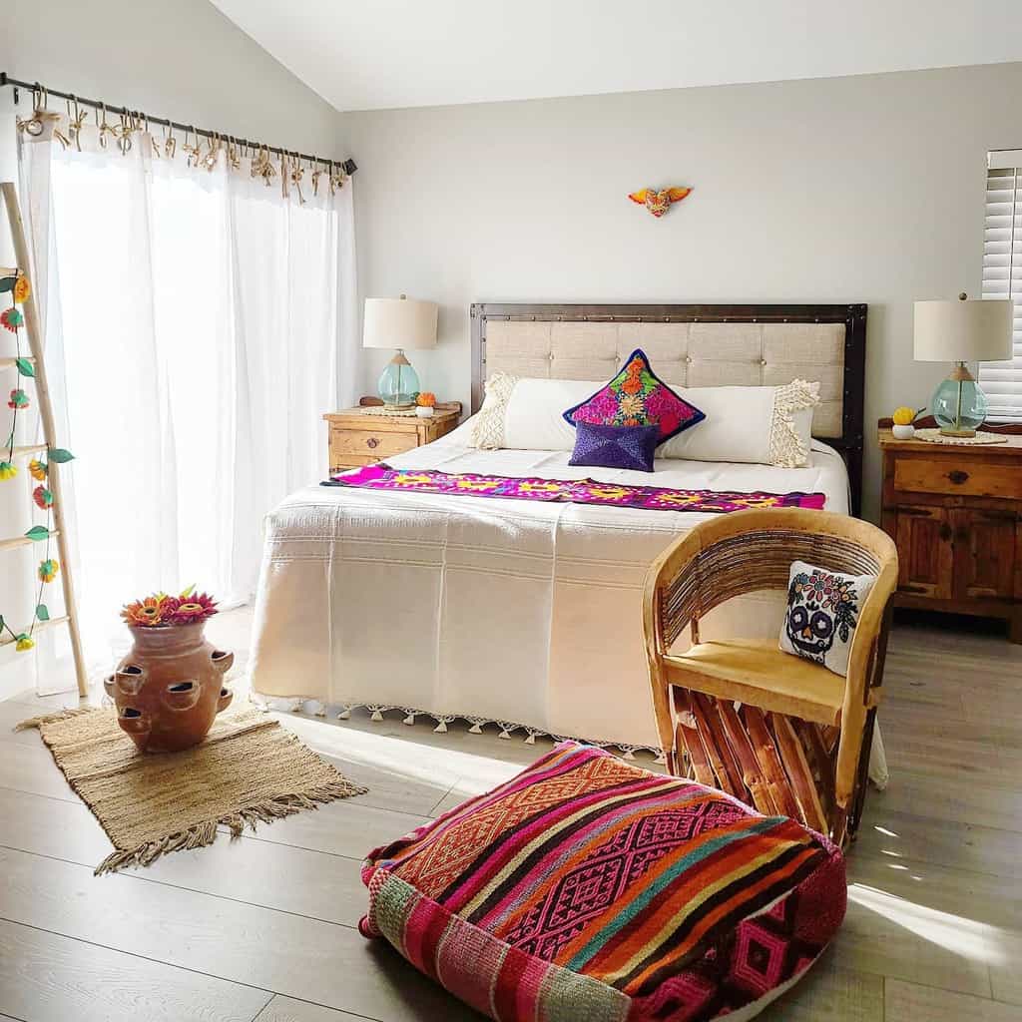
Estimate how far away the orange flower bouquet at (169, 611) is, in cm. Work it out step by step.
Opposite edges: (120, 616), (217, 601)
Actual size: about 28.0 cm
Apparent size = sqrt((217 - 120)^2 + (616 - 601)^2) = 98 px
Focal length: about 1060 px
Distance = focal length * actual size / apparent size = 1060 * 28.0 / 98 = 302.9 cm
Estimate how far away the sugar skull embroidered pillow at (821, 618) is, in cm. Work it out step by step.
Opposite edges: (864, 574), (833, 673)
Actual size: about 25.6 cm
Apparent size = sqrt((864 - 833)^2 + (673 - 574)^2) = 104 px
Distance = focal length * actual size / apparent size = 1060 * 25.6 / 104 = 260.9 cm
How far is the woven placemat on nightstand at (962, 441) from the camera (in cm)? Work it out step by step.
Opposite edges: (913, 435), (1010, 440)
Actual size: about 38.0 cm
Apparent size = sqrt((1010 - 913)^2 + (440 - 435)^2) = 97 px
Distance = focal length * actual size / apparent size = 1060 * 38.0 / 97 = 415.3 cm
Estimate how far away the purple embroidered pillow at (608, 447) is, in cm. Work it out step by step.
Opposite edges: (574, 441), (656, 448)
Actual size: about 31.6 cm
Apparent size = sqrt((656 - 574)^2 + (448 - 441)^2) = 82 px
Distance = focal length * actual size / apparent size = 1060 * 31.6 / 82 = 408.5 cm
